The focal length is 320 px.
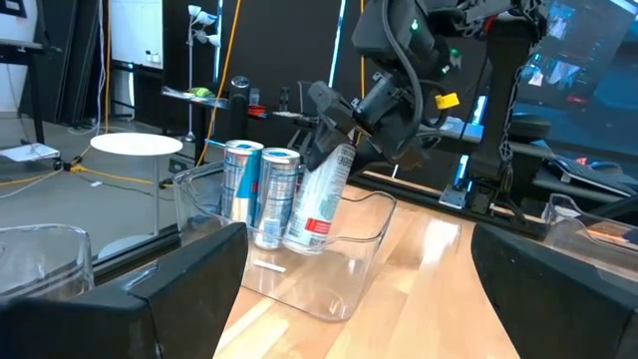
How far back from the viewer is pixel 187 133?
11.912ft

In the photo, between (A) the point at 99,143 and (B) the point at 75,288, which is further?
(A) the point at 99,143

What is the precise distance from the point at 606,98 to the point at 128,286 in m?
3.312

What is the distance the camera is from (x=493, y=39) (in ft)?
1.773

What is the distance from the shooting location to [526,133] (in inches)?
39.10

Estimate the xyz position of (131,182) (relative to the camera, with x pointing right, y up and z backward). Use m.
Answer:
(-1.593, -0.002, -2.677)

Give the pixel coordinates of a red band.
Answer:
(318, 226)

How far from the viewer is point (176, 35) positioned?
332.5 cm

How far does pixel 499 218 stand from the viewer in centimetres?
69.9

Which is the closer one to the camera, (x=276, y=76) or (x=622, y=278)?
(x=622, y=278)

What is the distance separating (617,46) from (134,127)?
13.377ft

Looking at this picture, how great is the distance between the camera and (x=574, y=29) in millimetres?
1012

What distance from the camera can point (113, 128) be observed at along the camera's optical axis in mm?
3611

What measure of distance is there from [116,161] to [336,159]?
338.3 centimetres

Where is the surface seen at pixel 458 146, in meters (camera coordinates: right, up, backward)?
(0.445, 0.120, -1.052)

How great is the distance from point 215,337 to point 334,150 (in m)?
0.282

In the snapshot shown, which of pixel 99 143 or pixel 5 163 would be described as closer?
pixel 99 143

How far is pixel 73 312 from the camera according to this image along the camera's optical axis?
4.3 centimetres
